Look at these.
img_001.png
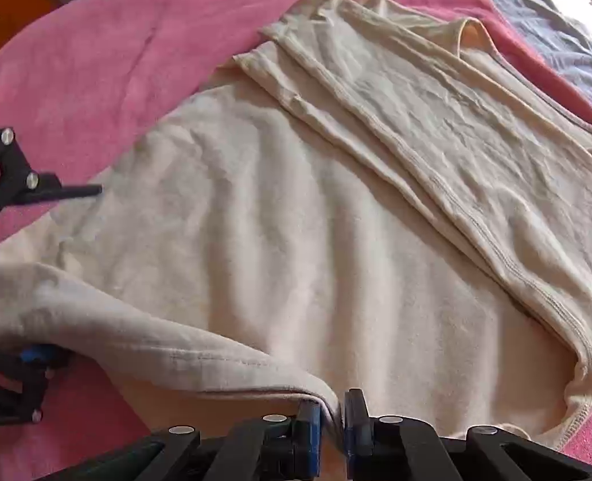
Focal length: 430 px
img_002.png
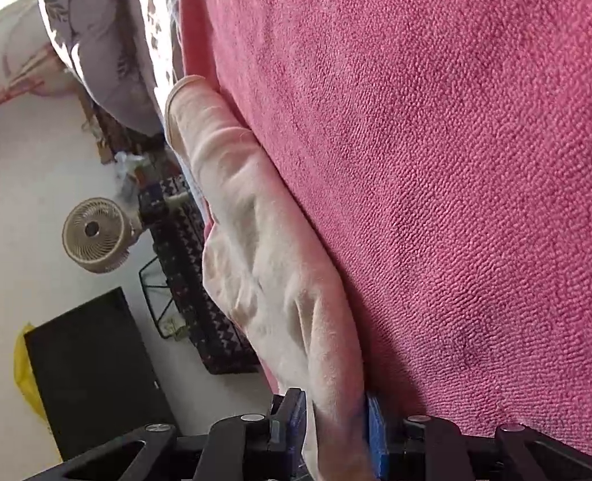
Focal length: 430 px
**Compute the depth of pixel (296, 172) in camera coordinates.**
16.5 cm.

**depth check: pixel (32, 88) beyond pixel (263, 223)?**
Yes.

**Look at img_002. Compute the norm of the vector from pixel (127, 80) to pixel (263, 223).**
85.0 cm.

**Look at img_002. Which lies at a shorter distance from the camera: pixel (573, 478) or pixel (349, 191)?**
Pixel (573, 478).

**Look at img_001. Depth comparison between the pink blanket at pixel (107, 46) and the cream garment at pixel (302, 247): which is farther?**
The pink blanket.

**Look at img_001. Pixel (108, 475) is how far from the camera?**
6.8 cm.

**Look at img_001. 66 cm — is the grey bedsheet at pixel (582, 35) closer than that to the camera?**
Yes.

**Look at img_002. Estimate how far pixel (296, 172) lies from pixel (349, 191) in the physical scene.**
4.1 cm.

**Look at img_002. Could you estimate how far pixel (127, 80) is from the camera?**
85.4 cm.

